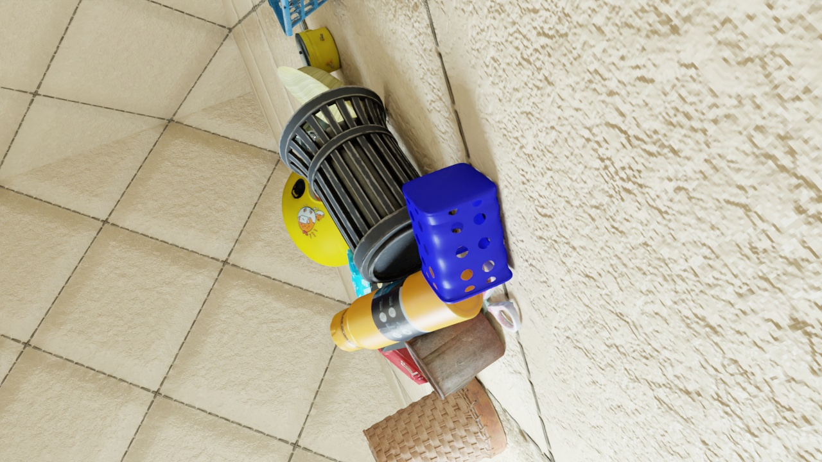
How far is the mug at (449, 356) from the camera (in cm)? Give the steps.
Edge pixels: (422, 373), (494, 326)
Actual span across the view ≈ 11.6 cm
Apparent span = √((494 - 422)² + (373 - 326)²) = 86 px
Focal length ≈ 590 px
Distance = focal length × actual span / apparent span = 590 × 11.6 / 86 = 79.6 cm
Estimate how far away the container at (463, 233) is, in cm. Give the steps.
Edge pixels: (445, 167), (475, 295)
Actual span across the view ≈ 13.9 cm
Apparent span = √((475 - 445)² + (295 - 167)²) = 131 px
Distance = focal length × actual span / apparent span = 590 × 13.9 / 131 = 62.6 cm
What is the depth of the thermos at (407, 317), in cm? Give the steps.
Edge pixels: (335, 344), (482, 294)
Actual span across the view ≈ 20.3 cm
Apparent span = √((482 - 335)² + (344 - 294)²) = 155 px
Distance = focal length × actual span / apparent span = 590 × 20.3 / 155 = 77.3 cm
